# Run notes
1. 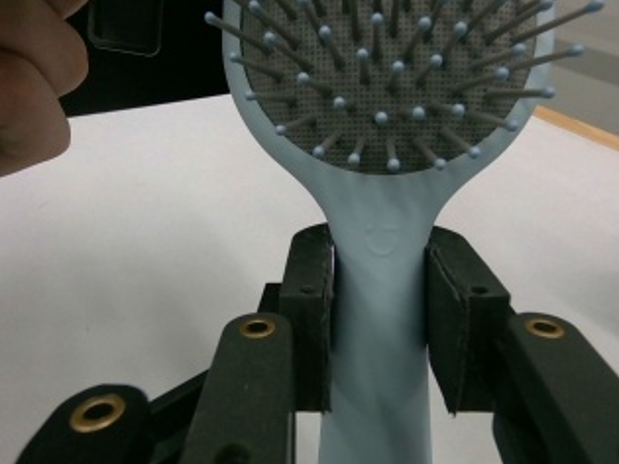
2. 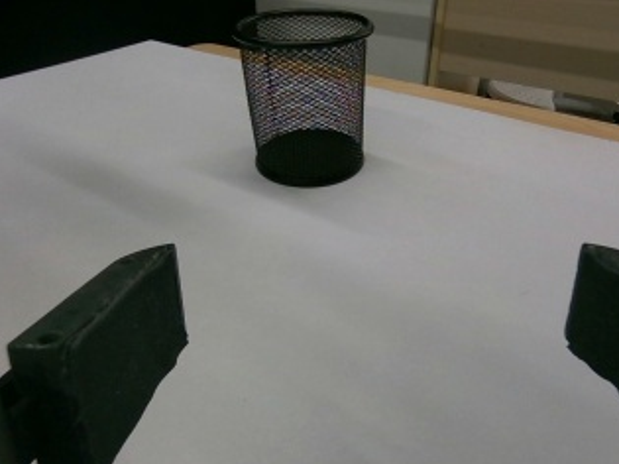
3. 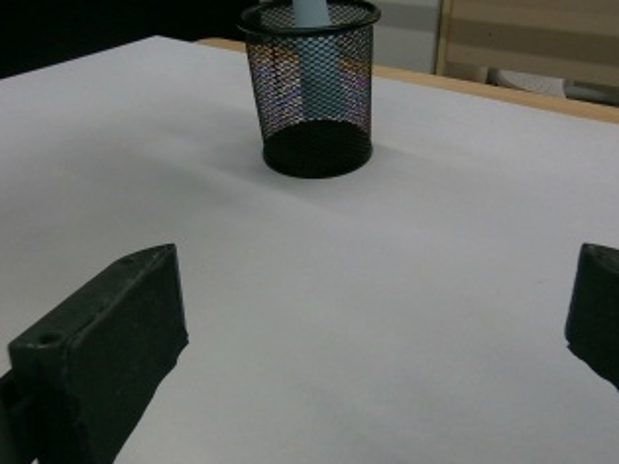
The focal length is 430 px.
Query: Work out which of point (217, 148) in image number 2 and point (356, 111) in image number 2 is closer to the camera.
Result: Going with point (356, 111) in image number 2.
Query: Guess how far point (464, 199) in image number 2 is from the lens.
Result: Around 281 millimetres.
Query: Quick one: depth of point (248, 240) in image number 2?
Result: 256 millimetres, roughly.
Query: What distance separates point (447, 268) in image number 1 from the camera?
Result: Around 81 millimetres.
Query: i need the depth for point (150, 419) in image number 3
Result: 166 millimetres, roughly.
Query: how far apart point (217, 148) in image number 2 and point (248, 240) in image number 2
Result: roughly 129 millimetres
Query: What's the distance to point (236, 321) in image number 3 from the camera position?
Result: 202 millimetres.
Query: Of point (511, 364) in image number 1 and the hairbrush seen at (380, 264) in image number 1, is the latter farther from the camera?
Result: Yep
